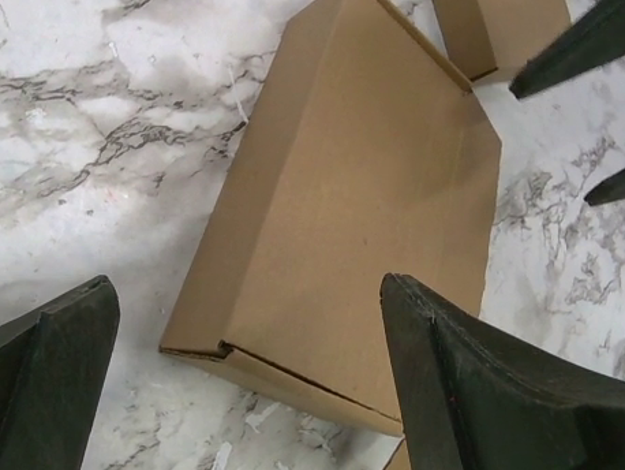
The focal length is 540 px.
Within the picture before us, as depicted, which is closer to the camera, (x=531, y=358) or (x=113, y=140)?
(x=531, y=358)

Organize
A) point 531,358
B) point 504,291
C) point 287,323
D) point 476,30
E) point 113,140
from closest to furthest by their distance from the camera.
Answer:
point 531,358, point 287,323, point 113,140, point 476,30, point 504,291

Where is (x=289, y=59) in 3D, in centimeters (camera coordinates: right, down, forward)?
(-1.1, -8.1, 24.4)

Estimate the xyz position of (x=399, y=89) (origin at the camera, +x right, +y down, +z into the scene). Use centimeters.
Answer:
(4.0, -6.7, 24.7)

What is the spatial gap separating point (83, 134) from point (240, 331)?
99 mm

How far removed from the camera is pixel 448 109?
0.891 feet

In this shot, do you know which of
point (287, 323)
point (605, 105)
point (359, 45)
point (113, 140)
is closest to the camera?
point (287, 323)

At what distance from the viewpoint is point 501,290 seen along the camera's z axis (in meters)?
0.369

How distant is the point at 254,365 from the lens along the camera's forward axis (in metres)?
0.176

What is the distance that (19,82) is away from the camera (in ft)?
0.614

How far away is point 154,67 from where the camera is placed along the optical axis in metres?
0.224

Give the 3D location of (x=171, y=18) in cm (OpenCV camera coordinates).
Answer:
(-6.3, -9.7, 23.2)

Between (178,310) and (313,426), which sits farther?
(313,426)

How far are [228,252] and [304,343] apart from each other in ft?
0.143

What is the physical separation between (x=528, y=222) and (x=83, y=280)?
1.063ft

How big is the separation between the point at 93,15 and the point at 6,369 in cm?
17.2

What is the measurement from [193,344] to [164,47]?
131mm

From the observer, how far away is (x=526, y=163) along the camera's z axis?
416 mm

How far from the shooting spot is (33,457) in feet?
0.306

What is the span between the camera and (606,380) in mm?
81

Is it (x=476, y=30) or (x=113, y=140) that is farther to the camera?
(x=476, y=30)

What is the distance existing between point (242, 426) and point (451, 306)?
0.467 ft

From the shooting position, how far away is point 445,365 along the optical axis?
10.0cm
